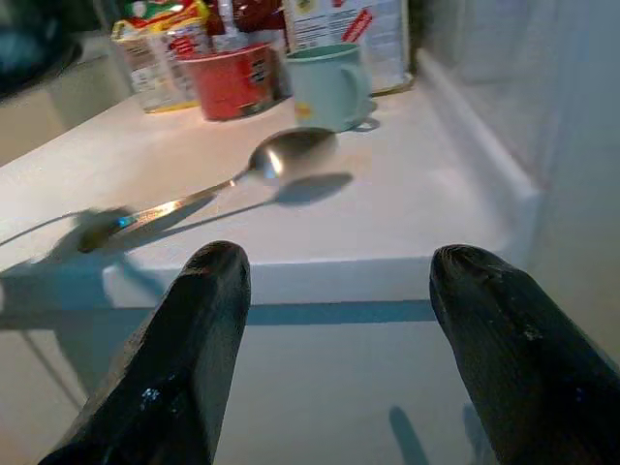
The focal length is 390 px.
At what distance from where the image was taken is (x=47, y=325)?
0.324m

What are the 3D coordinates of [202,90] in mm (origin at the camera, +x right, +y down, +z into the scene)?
(-144, -186, 523)

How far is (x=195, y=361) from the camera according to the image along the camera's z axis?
62mm

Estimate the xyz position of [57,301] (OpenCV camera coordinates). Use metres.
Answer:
(-0.185, 0.053, 0.286)

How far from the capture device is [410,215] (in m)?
0.263

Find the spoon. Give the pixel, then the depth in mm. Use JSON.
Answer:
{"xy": [261, 165], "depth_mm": 304}

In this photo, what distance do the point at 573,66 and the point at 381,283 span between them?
143mm

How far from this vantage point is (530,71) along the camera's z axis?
19.2 cm

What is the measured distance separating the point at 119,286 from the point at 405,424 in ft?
0.854

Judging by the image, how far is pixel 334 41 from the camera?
48.1 centimetres

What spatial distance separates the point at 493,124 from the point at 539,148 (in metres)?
0.074

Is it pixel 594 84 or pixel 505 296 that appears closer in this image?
pixel 505 296

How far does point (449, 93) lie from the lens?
1.232ft

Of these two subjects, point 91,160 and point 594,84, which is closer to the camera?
point 594,84

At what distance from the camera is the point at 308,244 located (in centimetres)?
25.3

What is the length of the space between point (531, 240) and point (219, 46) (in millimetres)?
540

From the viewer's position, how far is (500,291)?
0.237 ft

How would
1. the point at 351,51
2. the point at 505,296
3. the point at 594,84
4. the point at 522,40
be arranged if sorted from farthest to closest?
the point at 351,51
the point at 522,40
the point at 594,84
the point at 505,296
